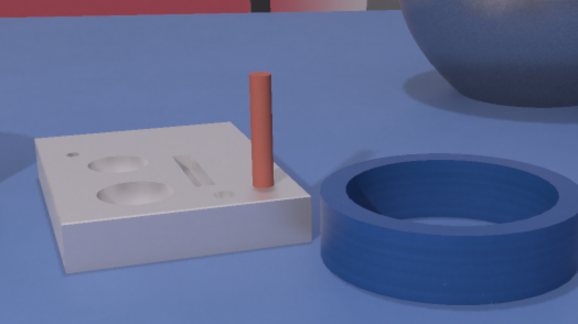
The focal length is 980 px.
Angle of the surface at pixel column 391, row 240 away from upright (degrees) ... 0°
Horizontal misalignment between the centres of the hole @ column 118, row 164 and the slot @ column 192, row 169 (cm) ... 3.3 centimetres
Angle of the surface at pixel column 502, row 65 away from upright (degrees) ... 34°
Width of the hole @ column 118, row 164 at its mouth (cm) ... 2.4 centimetres
